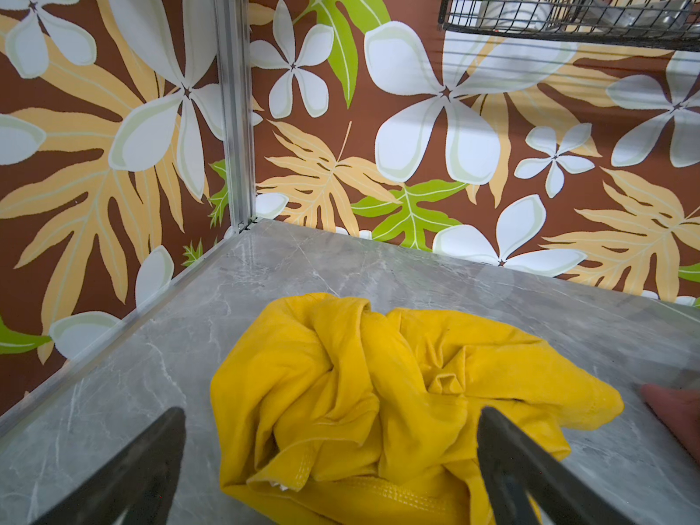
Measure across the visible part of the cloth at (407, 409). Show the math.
Actual size ≈ 26.2 cm
Opposite edges: (213, 409), (623, 409)
Size in pixels = 623 - 213 = 410 px
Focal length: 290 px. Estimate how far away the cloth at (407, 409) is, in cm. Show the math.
Distance from the camera = focal length · actual size / size in pixels = 290 · 26.2 / 410 = 18.5 cm
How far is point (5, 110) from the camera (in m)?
0.221
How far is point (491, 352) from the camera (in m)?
0.205
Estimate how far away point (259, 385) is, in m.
0.182
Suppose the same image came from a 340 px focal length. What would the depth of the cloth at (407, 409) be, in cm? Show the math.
Distance from the camera = focal length · actual size / size in pixels = 340 · 26.2 / 410 = 21.7 cm
